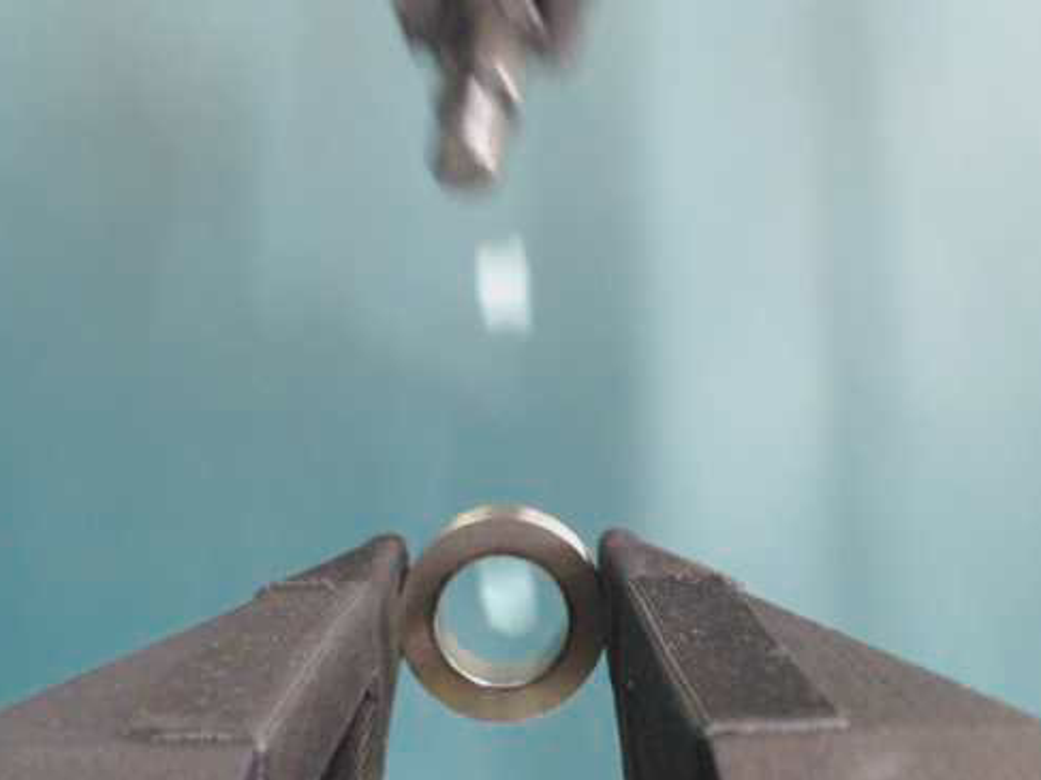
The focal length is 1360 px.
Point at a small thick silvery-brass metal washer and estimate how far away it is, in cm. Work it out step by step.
Position in the image: (482, 689)
Edge pixels: (502, 507), (502, 719)
Size in pixels = 719 - 507 = 212 px
Real size ≈ 2.5 cm
Distance from the camera = focal length * real size / size in pixels = 1360 * 2.5 / 212 = 16.0 cm
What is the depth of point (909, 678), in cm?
11.1
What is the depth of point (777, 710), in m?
0.104
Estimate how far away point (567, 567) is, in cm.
15.4
